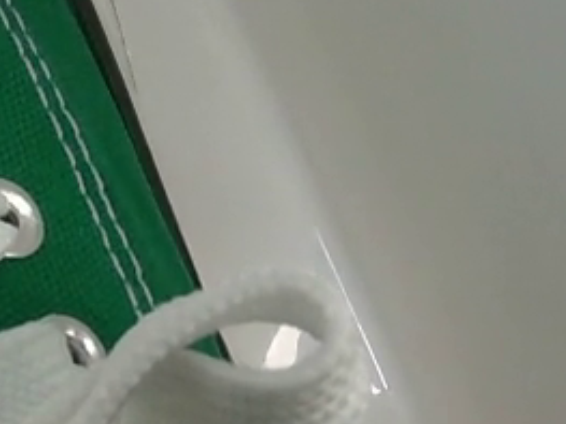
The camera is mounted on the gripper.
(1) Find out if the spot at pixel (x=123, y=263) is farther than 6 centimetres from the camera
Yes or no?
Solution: yes
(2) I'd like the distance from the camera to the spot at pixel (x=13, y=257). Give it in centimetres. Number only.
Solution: 8.8
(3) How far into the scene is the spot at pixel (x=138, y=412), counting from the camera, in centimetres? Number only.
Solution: 7.6
